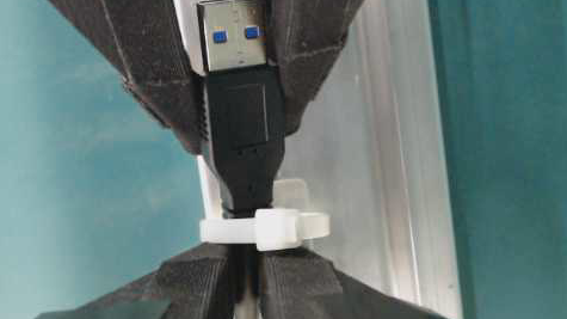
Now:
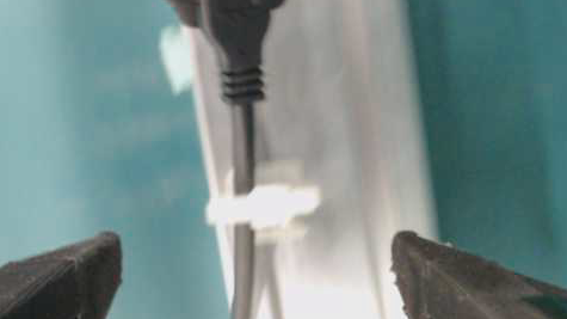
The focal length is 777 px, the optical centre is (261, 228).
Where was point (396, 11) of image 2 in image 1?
[425, 2]
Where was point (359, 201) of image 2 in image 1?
[374, 222]
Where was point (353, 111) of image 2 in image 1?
[371, 118]
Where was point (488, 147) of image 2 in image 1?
[517, 159]
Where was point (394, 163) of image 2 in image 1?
[416, 179]
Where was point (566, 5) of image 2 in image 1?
out of view
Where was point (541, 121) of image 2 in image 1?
out of view
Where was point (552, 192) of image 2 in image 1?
out of view
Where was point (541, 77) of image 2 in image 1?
out of view
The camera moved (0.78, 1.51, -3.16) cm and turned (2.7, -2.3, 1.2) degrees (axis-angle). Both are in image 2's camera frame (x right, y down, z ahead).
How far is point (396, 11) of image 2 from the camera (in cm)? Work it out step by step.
Same point in image 1: (425, 2)
Lens distortion: small
With the camera's turn undone = (425, 2) rotated by (-2.7, 2.3, -1.2) degrees = (451, 36)
Disparity in x = 451 - 396 = 55 px
Pixels from centre = 451 - 261 = 190 px
Depth = (focal length · move right - pixels from centre · move ahead) / disparity = (777 · 0.78 - 190 · (-3.16)) / 55 = (606.06 - (-600.4)) / 55 = 1206.46 / 55 = 21.9 cm
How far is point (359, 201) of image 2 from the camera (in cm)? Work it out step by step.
Same point in image 1: (374, 222)
Lens distortion: small
With the camera's turn undone = (374, 222) rotated by (-2.7, 2.3, -1.2) degrees = (406, 256)
Disparity in y = 256 - 201 = 55 px
Pixels from centre = 256 - 228 = 28 px
Depth = (focal length · move down - pixels from centre · move ahead) / disparity = (777 · 1.51 - 28 · (-3.16)) / 55 = (1173.27 - (-88.48)) / 55 = 1261.75 / 55 = 22.9 cm
